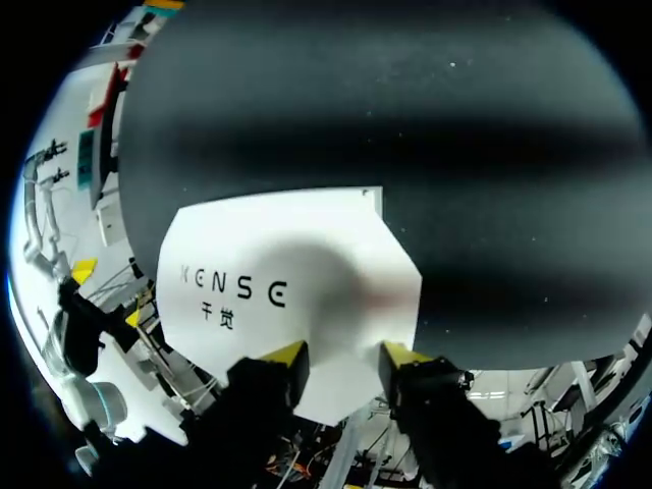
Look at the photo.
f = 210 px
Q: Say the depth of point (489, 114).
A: 9.5 centimetres
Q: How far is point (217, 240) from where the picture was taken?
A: 14.9 centimetres
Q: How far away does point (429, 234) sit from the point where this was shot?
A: 14.7 centimetres
